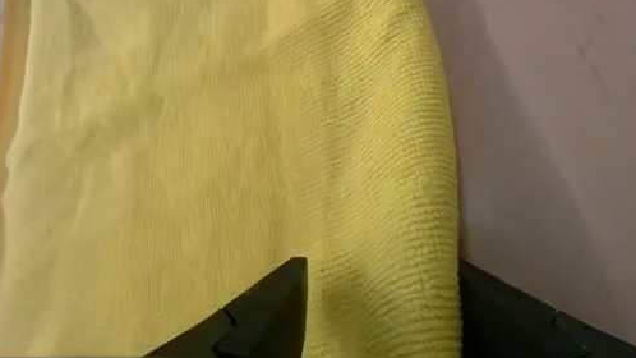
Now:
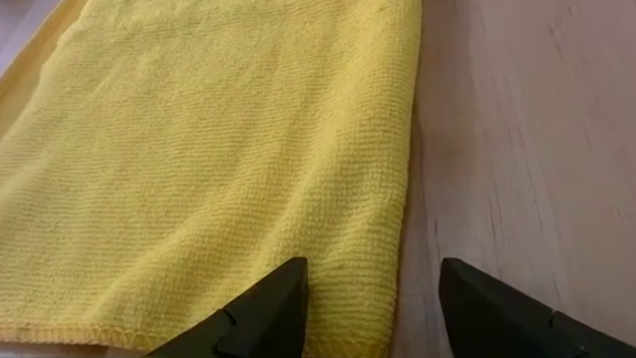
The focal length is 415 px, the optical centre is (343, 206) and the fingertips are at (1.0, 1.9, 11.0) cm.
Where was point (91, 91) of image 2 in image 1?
[72, 219]
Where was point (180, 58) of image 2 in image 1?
[159, 152]
